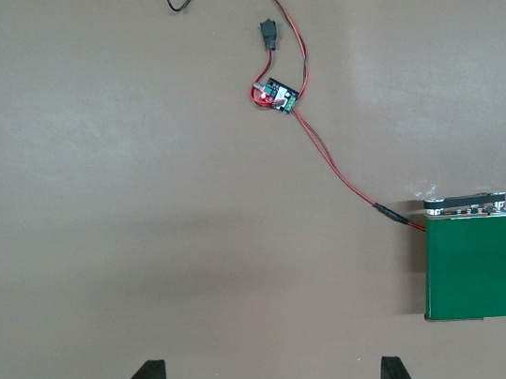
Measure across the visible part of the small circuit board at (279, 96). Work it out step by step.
Physical size ≈ 4.9 cm
Edge pixels: (264, 88), (294, 104)
Apparent size = √((294 - 264)² + (104 - 88)²) = 34 px
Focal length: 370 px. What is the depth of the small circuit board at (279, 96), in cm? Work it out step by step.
Depth = focal length · physical size / apparent size = 370 · 4.9 / 34 = 53.3 cm
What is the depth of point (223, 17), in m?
0.52
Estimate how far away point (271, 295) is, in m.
0.60
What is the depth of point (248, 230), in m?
0.58
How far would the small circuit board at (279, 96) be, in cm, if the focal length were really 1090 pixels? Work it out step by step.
Depth = focal length · physical size / apparent size = 1090 · 4.9 / 34 = 157.1 cm
